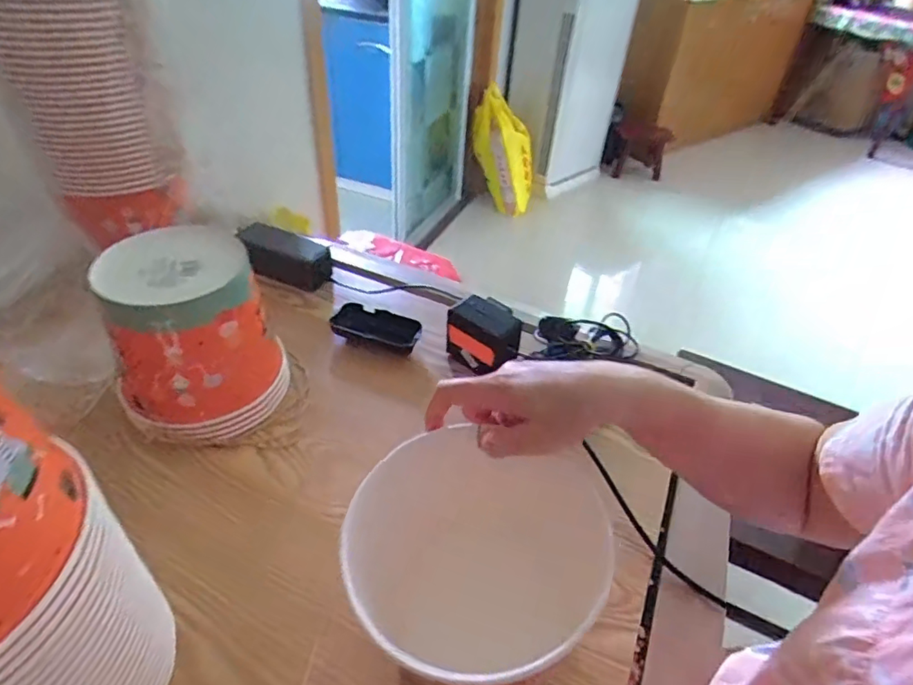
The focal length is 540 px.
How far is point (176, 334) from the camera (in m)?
0.467
